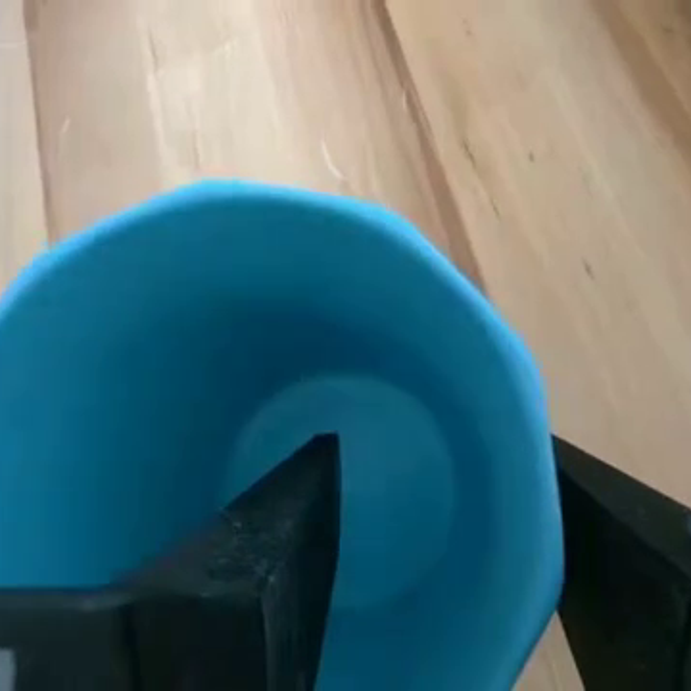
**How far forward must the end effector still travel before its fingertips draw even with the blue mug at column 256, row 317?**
Approx. 1.6 centimeters.

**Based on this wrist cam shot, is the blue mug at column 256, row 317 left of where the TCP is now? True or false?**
True.

